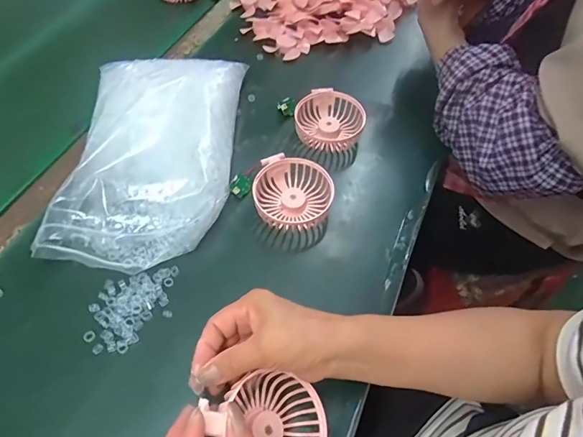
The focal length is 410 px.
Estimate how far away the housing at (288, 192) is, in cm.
46.4
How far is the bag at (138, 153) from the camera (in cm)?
47.0
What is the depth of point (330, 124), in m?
0.51
